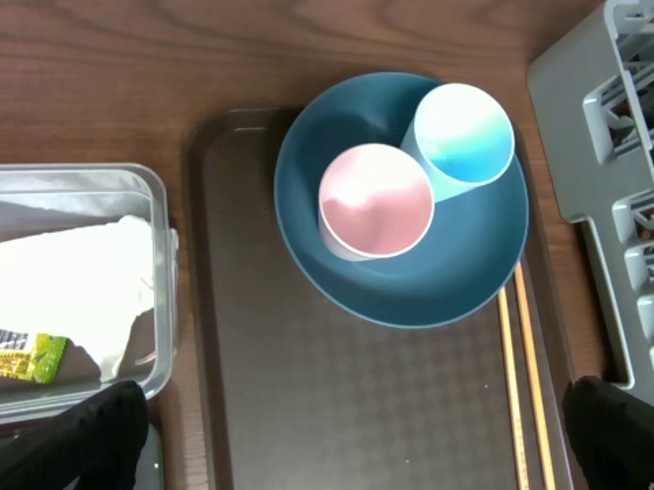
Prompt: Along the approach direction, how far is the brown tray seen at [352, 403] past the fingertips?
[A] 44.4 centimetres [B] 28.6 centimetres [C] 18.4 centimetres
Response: C

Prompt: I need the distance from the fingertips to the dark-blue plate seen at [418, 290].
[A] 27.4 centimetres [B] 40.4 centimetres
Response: A

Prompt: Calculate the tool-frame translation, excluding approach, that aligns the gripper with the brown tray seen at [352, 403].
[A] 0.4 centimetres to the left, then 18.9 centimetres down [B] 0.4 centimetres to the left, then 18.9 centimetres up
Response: A

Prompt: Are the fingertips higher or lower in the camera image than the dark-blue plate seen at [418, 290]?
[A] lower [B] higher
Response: A

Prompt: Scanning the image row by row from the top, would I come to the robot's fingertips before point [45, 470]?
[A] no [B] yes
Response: B

